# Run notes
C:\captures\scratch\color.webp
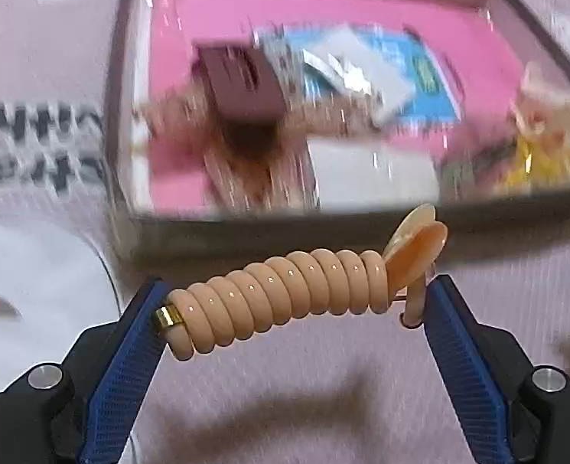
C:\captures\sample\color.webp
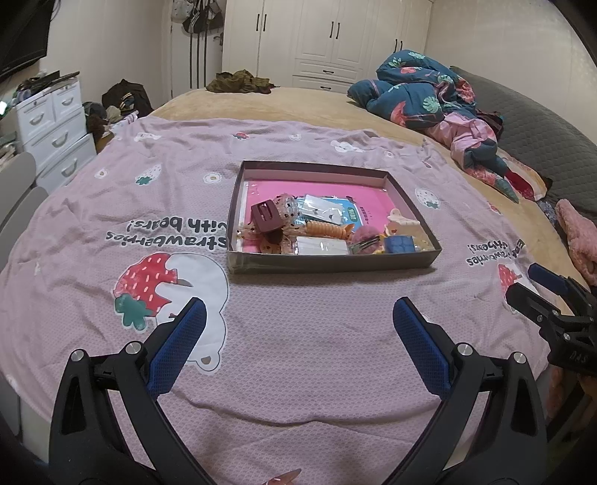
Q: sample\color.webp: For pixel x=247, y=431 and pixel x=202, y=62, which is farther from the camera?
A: That's pixel x=202, y=62.
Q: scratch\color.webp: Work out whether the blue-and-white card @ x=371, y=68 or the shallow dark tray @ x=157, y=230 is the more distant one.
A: I'd go with the blue-and-white card.
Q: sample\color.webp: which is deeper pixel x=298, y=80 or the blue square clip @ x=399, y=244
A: Pixel x=298, y=80 is further away.
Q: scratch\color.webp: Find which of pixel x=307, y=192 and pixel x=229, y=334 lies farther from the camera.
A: Pixel x=307, y=192 is further.
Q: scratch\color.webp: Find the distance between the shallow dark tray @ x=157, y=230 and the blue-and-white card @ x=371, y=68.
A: That's roughly 0.167 m.
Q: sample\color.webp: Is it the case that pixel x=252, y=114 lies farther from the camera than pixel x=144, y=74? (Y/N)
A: N.
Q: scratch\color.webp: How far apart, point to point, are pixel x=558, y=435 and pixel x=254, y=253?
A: Approximately 0.150 m.
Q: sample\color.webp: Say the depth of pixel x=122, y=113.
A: Somewhere near 1.247 m.
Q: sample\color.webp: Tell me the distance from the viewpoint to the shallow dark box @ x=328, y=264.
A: That's 0.275 m.
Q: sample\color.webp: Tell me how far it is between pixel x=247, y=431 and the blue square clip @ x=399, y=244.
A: approx 0.285 m
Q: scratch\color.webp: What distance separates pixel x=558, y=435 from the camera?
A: Roughly 0.063 m.
